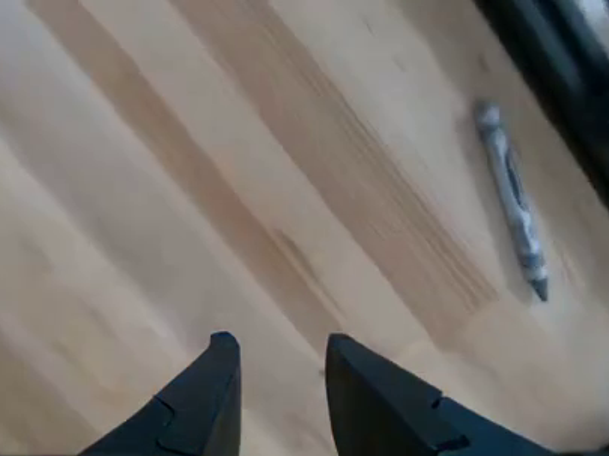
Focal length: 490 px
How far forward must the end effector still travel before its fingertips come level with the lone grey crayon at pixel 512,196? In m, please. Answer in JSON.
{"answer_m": 0.115}
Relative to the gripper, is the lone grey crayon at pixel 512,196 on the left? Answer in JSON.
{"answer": false}
